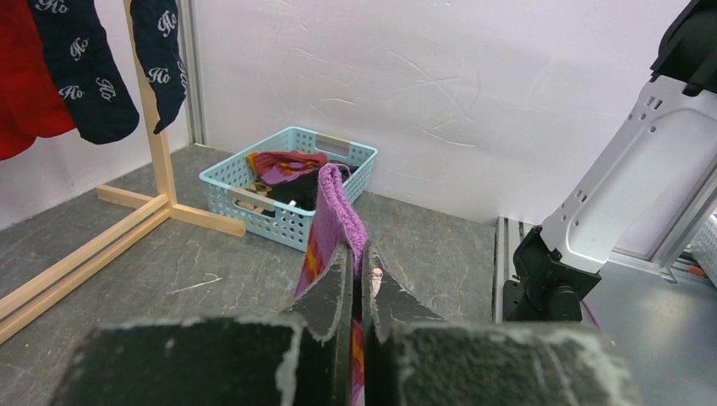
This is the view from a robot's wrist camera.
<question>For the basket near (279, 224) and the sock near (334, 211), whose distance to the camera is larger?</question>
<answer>the basket</answer>
